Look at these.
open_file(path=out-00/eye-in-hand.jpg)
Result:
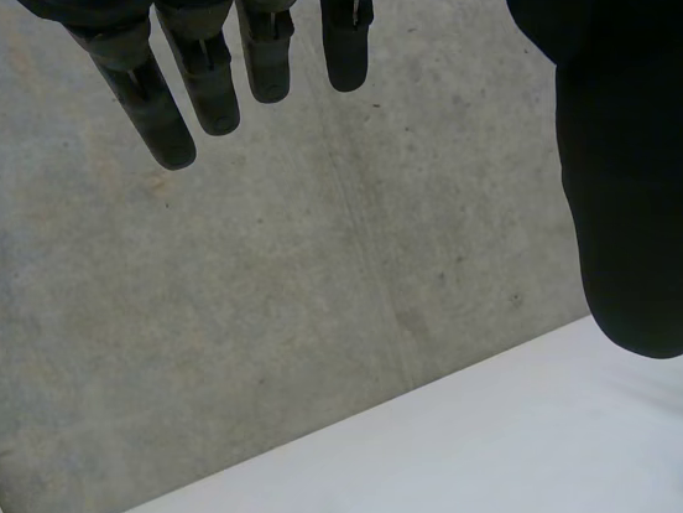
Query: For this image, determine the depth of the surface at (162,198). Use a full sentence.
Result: Measured from the camera, the surface at (162,198) is 66.1 centimetres away.
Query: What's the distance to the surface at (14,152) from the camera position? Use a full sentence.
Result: Seen from the camera, the surface at (14,152) lies at a depth of 62.3 centimetres.
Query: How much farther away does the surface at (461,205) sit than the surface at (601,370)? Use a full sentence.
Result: Behind the surface at (601,370), at a greater camera distance, sits the surface at (461,205), by 13.0 centimetres.
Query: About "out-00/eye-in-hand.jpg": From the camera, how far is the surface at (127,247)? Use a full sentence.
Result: Measured from the camera, the surface at (127,247) is 65.5 centimetres away.
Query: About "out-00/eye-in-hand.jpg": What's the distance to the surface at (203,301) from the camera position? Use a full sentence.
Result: The camera sees the surface at (203,301) at a depth of 67.8 centimetres.
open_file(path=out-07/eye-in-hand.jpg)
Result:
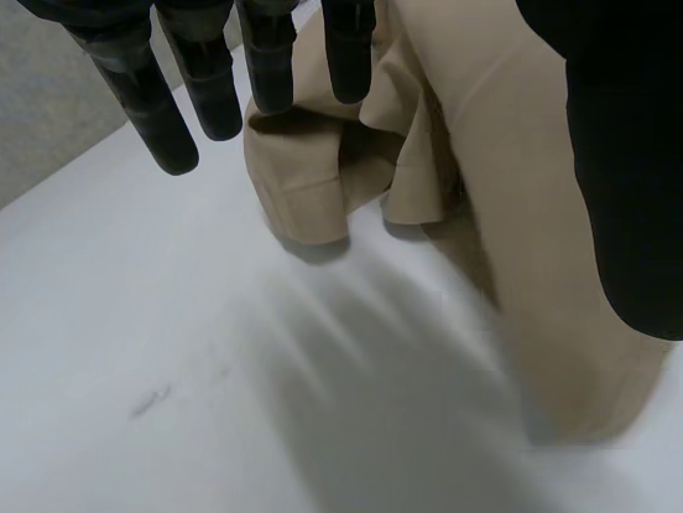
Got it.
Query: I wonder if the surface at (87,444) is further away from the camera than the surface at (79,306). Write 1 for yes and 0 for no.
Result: 0
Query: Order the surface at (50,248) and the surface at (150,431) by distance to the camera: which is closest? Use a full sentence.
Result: Between the surface at (50,248) and the surface at (150,431), the lens is nearest to the surface at (150,431).
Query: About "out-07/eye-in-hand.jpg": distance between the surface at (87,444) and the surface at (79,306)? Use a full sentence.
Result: The distance from the surface at (87,444) to the surface at (79,306) is 15.5 centimetres.
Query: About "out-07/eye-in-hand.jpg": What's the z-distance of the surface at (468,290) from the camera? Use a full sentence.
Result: The estimated depth of the surface at (468,290) from the camera is 23.8 centimetres.
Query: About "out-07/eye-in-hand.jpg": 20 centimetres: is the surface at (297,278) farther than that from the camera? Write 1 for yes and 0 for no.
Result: 1
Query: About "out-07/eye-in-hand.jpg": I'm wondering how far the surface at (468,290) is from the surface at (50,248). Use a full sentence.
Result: The real-world distance between the surface at (50,248) and the surface at (468,290) is approximately 46.6 centimetres.
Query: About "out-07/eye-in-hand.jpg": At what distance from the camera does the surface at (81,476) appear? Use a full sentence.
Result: The distance between the lens and the surface at (81,476) is 25.8 centimetres.
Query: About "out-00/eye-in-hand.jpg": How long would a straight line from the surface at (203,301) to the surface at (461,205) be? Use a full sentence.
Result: The distance of the surface at (203,301) from the surface at (461,205) is about 40.9 centimetres.
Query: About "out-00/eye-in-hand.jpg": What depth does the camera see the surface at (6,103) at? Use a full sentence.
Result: The surface at (6,103) has a depth from the camera of 61.9 centimetres.
